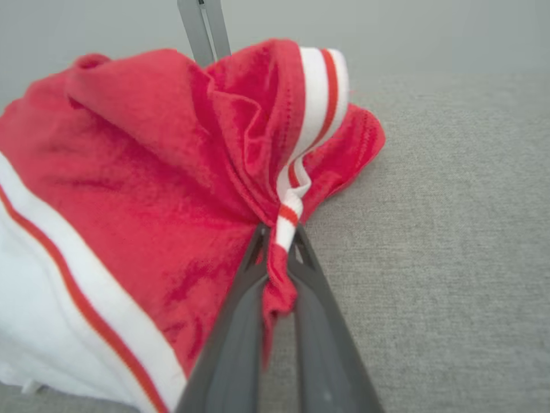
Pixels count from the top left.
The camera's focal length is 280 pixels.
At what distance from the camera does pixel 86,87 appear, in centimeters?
9.7 cm
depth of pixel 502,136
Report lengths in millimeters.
199 mm
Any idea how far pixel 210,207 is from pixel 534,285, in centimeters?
14.8 cm
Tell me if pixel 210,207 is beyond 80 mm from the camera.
yes
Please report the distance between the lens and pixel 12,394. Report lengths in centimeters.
11.7 cm
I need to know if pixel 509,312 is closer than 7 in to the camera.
yes
